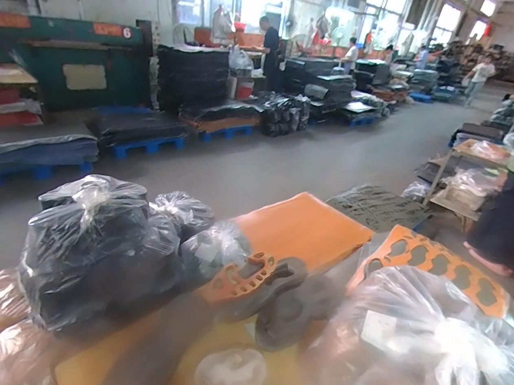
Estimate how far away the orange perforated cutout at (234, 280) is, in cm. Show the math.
Endpoints: (201, 296), (275, 259)
Actual span ≈ 22.5 cm
Span in the image = √((275 − 201)² + (296 − 259)²) = 83 px
Focal length ≈ 280 px
Depth = focal length × actual span / span in the image = 280 × 22.5 / 83 = 75.9 cm
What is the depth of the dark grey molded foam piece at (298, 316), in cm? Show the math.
Endpoints: (257, 342), (335, 282)
Actual span ≈ 26.4 cm
Span in the image = √((335 − 257)² + (342 − 282)²) = 98 px
Depth = focal length × actual span / span in the image = 280 × 26.4 / 98 = 75.4 cm
